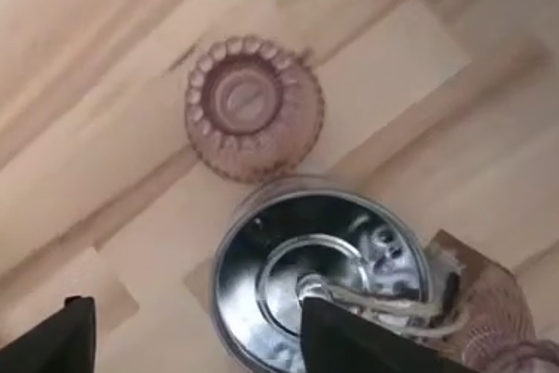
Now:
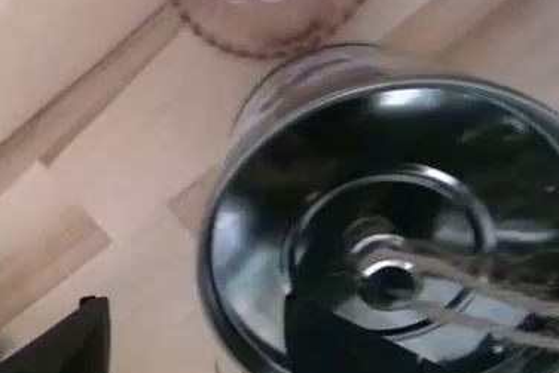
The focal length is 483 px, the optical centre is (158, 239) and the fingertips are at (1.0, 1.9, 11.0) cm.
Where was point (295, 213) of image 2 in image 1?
[264, 267]
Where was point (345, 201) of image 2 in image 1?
[291, 255]
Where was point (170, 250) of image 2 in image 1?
[182, 314]
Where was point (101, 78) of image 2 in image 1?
[141, 191]
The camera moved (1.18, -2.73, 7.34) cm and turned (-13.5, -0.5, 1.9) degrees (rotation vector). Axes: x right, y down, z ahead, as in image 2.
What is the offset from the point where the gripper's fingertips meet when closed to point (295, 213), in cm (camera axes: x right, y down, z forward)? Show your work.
Same point in image 1: (264, 267)
Lens distortion: small
Without the rotation = (264, 267) rotated by (13.5, 0.5, -1.9) degrees = (269, 149)
Parallax in y = 149 - 213 = -64 px
Pixels from centre = 149 - 239 = -90 px
Depth = (focal length × move down - pixels from centre × move ahead) / parallax = (483 × (-2.73) - (-90) × 7.34) / (-64) = (-1318.59 - (-660.6)) / (-64) = -657.99 / (-64) = 10.3 cm
Right of the camera = (x - centre x) × depth / focal length = (295 - 158) × 10.3 / 483 = 2.9 cm
Down from the camera = (y - centre y) × depth / focal length = (213 - 239) × 10.3 / 483 = -0.6 cm
From the fingertips = (right, down, depth) - fingertips = (2.9, -0.6, 10.3) - (1.0, 1.9, 11.0) = (1.9, -2.5, -0.7) cm
Between the fingers? no
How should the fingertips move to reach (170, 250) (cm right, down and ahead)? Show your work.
Same point in image 1: (182, 314)
Lens distortion: small
Without the rotation = (182, 314) rotated by (13.5, 0.5, -1.9) degrees = (187, 199)
Parallax in y = 199 - 250 = -51 px
Pixels from centre = 199 - 239 = -40 px
Depth = (focal length × move down - pixels from centre × move ahead) / parallax = (483 × (-2.73) - (-40) × 7.34) / (-51) = (-1318.59 - (-293.6)) / (-51) = -1024.99 / (-51) = 20.1 cm
Right of the camera = (x - centre x) × depth / focal length = (170 - 158) × 20.1 / 483 = 0.5 cm
Down from the camera = (y - centre y) × depth / focal length = (250 - 239) × 20.1 / 483 = 0.5 cm
From the fingertips = (right, down, depth) - fingertips = (0.5, 0.5, 20.1) - (1.0, 1.9, 11.0) = (-0.5, -1.4, 9.1) cm
Between the fingers? no
